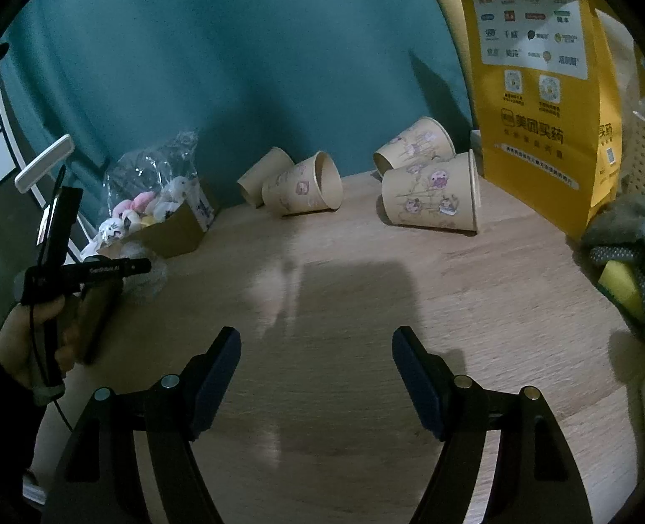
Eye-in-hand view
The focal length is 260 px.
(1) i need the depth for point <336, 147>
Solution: 0.340 m
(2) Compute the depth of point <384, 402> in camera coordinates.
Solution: 0.133 m
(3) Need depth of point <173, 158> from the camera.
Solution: 0.353 m
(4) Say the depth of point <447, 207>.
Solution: 0.183 m
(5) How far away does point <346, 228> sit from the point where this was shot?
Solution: 0.271 m
